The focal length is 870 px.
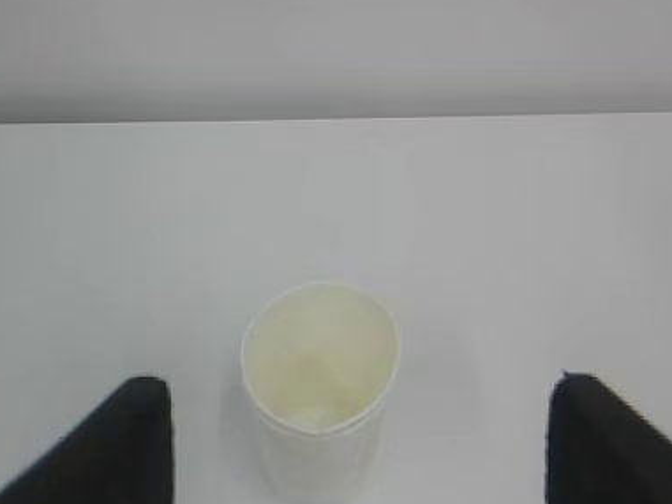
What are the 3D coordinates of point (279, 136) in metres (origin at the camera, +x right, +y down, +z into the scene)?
(-0.039, -0.079, 0.589)

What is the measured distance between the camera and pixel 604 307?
493 millimetres

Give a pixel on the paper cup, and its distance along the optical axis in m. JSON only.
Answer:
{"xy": [318, 393], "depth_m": 0.434}

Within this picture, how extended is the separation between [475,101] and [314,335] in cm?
29.6

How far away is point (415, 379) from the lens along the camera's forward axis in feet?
1.497

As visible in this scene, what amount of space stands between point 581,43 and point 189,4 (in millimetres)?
267

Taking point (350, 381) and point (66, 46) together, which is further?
point (66, 46)

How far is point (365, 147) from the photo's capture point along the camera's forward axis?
0.584m

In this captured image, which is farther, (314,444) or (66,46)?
(66,46)

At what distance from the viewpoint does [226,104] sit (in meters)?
0.623

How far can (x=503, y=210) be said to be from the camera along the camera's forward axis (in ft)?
1.787

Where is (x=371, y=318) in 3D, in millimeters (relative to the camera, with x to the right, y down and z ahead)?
(16, 29, 382)

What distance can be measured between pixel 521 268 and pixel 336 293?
0.547ft

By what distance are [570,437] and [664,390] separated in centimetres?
37.9

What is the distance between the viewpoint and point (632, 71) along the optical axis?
0.616 m

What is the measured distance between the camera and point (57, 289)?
48.8cm

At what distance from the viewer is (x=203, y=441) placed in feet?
1.400
